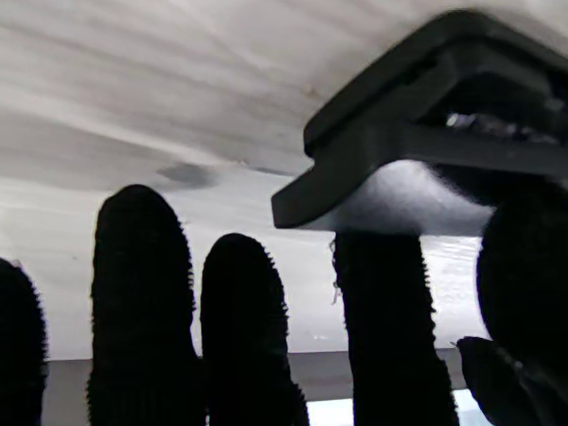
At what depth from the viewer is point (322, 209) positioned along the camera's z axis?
8.2cm

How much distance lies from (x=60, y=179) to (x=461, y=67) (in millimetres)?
78

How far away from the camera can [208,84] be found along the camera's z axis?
8.3cm

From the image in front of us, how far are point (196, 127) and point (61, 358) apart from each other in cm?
35.6

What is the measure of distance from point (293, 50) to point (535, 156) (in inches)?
1.51

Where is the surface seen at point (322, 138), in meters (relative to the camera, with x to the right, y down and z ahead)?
(0.006, -0.012, 0.088)

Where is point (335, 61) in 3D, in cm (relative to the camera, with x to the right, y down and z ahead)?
(0.7, -2.2, 8.0)

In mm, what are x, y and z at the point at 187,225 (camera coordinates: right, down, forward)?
(-25, 3, 141)

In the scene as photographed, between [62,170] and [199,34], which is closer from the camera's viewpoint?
[199,34]

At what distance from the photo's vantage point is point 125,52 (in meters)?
0.07

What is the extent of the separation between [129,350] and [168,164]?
0.04m

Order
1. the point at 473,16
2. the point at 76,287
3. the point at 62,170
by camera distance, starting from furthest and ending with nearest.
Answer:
the point at 76,287 → the point at 62,170 → the point at 473,16

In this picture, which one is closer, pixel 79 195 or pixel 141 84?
pixel 141 84

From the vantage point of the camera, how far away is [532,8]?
71 mm

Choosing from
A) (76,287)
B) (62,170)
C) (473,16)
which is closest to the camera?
(473,16)

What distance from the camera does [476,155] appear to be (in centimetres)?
7.5

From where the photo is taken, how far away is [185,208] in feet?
0.43

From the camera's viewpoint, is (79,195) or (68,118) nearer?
(68,118)

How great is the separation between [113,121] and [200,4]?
1.21 inches

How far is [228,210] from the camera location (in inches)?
5.29

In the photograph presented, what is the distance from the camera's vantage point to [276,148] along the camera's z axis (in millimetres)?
104

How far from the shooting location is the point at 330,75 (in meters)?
0.08
